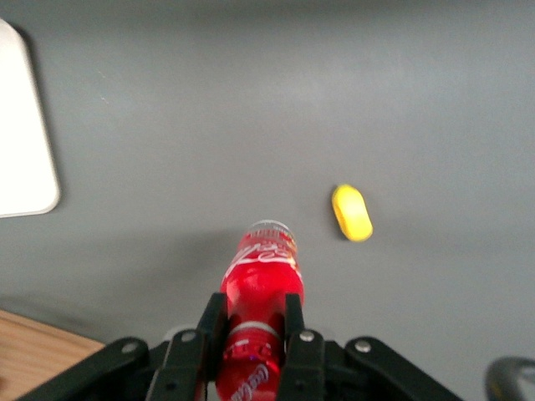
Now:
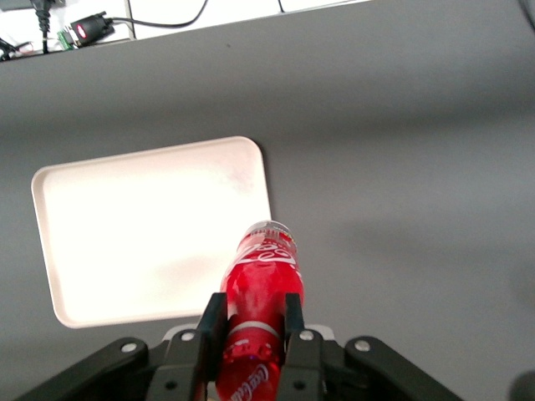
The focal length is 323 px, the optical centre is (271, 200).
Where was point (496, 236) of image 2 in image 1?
[279, 147]
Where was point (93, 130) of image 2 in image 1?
out of view
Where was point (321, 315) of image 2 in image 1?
[106, 223]
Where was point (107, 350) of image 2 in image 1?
on the gripper
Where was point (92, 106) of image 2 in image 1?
out of view
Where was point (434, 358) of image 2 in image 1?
[220, 268]
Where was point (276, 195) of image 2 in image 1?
[49, 94]
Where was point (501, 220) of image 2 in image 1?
[284, 131]
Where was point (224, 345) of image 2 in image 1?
on the gripper
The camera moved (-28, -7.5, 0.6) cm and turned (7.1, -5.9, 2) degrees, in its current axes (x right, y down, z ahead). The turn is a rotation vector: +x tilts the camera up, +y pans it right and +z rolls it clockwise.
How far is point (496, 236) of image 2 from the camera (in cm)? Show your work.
Match in image 1: (279, 147)
Lens distortion: small
Corrected for the turn = (279, 147) rotated by (-7.1, 5.9, -2) degrees = (311, 186)
Parallax in x = 311 - 496 = -185 px
Pixels from centre = 311 - 271 = 40 px
Depth = (focal length * move right - pixels from centre * move ahead) / parallax = (323 * (-28) - 40 * 0.6) / (-185) = (-9044 - 24) / (-185) = -9068 / (-185) = 49.0 cm
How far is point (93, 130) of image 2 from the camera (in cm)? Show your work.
Match in image 1: out of view, so can't triangulate
Depth ~ 50.5 cm
